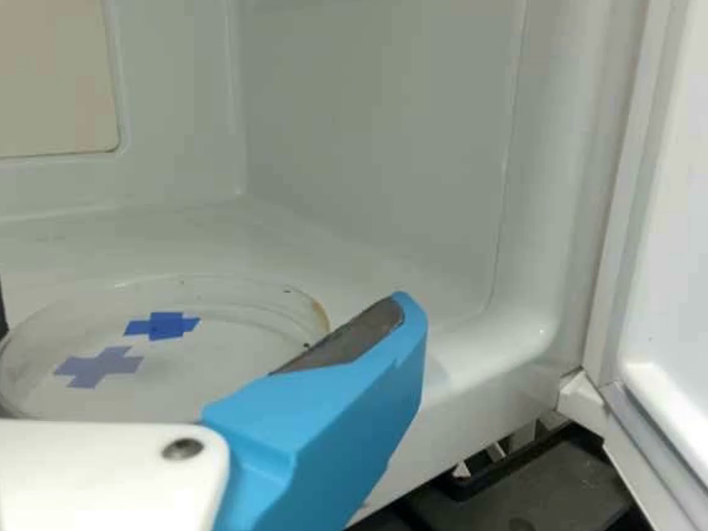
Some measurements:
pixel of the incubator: (433, 394)
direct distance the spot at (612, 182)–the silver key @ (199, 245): silver key not visible
